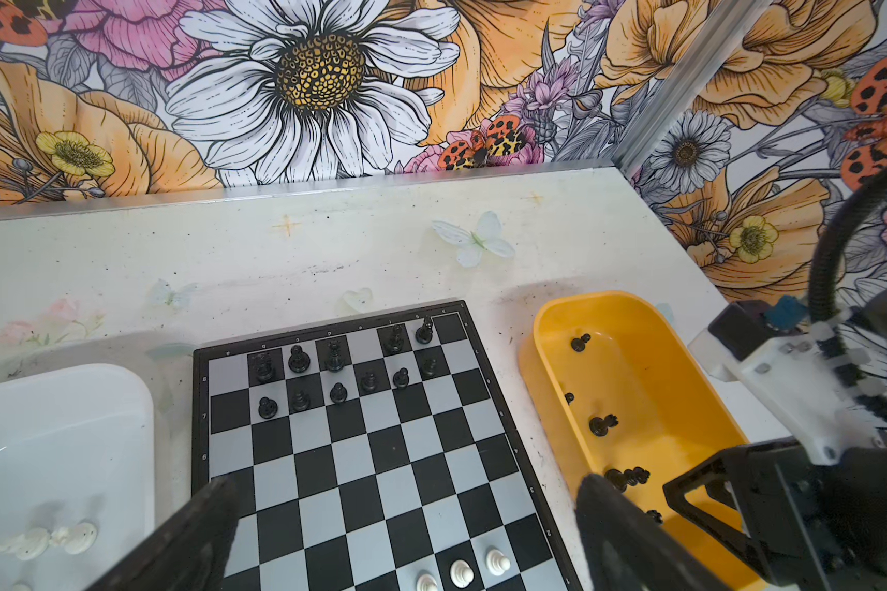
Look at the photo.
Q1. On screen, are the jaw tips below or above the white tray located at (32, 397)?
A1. Below

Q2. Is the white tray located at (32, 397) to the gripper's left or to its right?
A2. left

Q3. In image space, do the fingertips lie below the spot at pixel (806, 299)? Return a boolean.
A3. True

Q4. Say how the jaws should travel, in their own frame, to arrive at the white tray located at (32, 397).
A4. 27.7 centimetres to the left; 9.0 centimetres down; 14.3 centimetres forward

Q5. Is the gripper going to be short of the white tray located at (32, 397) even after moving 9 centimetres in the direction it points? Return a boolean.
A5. True

